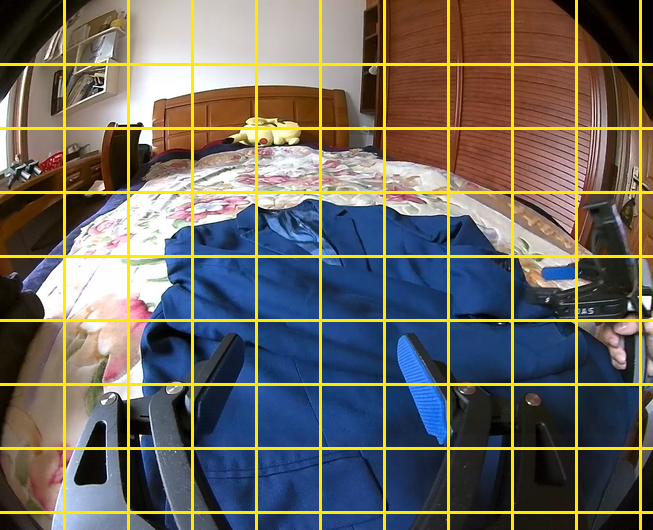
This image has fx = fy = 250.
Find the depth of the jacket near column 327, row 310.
21.6 cm
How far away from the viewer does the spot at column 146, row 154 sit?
118.2 cm
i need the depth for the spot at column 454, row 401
6.4 cm
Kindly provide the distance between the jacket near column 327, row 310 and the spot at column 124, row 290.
26.7 cm
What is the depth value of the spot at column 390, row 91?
126.4 cm
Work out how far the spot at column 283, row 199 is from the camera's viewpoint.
58.3 cm
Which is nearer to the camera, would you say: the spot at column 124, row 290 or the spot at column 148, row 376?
the spot at column 148, row 376
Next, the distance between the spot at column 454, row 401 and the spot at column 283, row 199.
57.9 cm
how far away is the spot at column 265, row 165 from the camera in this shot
105.4 cm
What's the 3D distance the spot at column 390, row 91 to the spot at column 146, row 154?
161.0 cm
